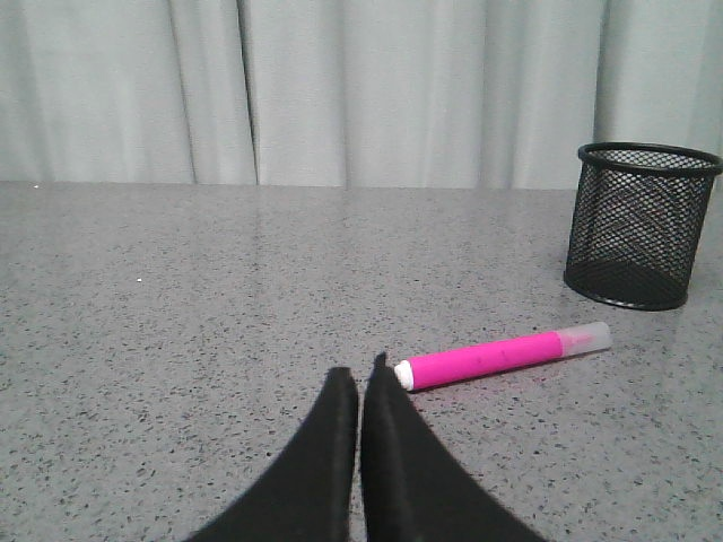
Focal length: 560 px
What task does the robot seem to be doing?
It seems to be about to pick up the pink stick-shaped object, perhaps to put it in the black mesh container.
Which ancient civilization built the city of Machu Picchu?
The Inca
Depth comparison between the bin at (644, 226) and the point at (171, 121): which is farther?
point at (171, 121)
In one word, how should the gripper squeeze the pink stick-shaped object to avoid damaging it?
Gently
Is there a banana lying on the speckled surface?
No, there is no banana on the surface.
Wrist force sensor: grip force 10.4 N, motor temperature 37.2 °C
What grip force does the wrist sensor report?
The reported grip force is 10.4 N.
